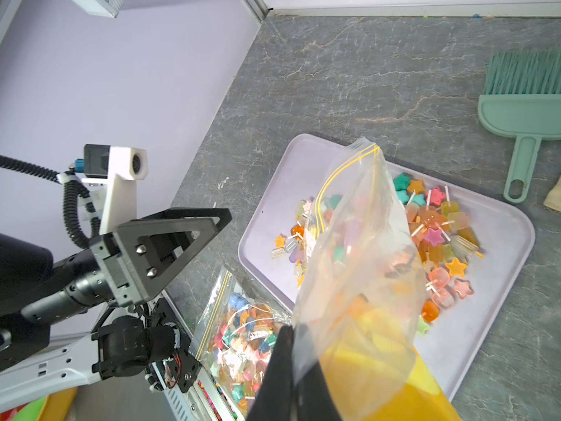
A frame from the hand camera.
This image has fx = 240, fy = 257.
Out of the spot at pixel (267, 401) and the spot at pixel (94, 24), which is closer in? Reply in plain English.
The spot at pixel (267, 401) is closest.
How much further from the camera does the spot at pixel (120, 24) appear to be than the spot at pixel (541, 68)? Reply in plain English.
Depth difference is 8 inches.
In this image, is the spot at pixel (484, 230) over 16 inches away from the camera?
no
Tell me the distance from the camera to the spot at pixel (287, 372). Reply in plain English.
Depth: 3 inches.
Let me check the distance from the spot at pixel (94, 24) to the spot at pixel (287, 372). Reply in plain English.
Looks like 26 inches.
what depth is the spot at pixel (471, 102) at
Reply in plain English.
13 inches from the camera.
